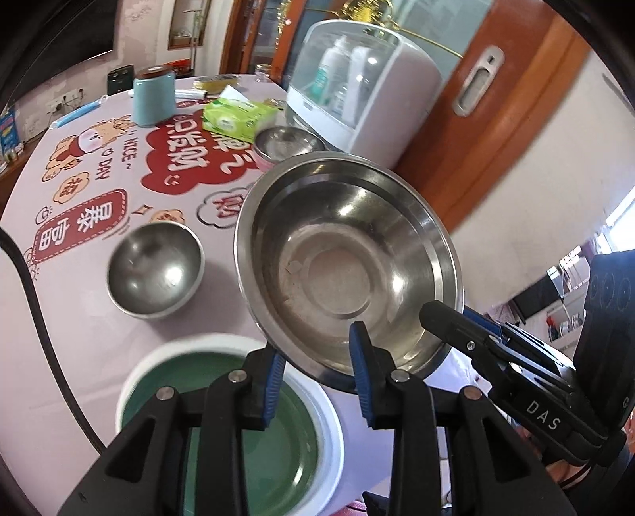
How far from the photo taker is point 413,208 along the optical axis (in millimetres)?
170

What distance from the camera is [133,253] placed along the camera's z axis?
0.203 meters

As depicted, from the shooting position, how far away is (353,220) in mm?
179

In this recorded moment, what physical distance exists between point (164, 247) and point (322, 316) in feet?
0.612

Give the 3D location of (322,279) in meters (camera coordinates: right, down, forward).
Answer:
(0.004, 0.006, 0.163)

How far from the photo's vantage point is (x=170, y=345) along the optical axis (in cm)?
19.7

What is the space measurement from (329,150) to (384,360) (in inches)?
14.87

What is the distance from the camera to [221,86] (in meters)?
0.511

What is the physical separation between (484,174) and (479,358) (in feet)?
1.062

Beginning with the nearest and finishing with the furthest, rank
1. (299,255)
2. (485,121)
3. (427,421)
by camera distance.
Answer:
(427,421)
(299,255)
(485,121)

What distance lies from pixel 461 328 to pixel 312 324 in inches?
3.42

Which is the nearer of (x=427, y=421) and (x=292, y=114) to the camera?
(x=427, y=421)

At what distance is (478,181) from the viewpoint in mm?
302

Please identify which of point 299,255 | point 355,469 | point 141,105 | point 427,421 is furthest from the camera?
point 141,105

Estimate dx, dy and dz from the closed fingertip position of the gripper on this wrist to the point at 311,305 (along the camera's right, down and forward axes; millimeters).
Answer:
(-3, -13, 21)

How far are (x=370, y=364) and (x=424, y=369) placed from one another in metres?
0.060

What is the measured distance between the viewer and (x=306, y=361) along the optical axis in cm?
9.7

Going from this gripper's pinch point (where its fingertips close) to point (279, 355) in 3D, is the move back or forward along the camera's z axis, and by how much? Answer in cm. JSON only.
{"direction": "back", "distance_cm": 3.7}

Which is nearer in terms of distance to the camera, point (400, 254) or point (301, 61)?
point (400, 254)

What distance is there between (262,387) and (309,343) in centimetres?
6.3

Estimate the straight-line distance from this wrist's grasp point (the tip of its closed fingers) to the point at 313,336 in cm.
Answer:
1.1

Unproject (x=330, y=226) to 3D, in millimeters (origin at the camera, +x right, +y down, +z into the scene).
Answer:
(10, -31, 174)

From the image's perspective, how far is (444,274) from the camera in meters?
0.158

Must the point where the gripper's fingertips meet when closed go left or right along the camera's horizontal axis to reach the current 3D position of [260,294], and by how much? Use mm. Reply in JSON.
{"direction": "left", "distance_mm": 23}

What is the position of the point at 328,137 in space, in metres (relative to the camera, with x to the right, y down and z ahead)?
(0.019, -0.215, 0.358)

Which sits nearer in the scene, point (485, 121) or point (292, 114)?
point (485, 121)

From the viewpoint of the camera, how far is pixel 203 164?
35.9 centimetres
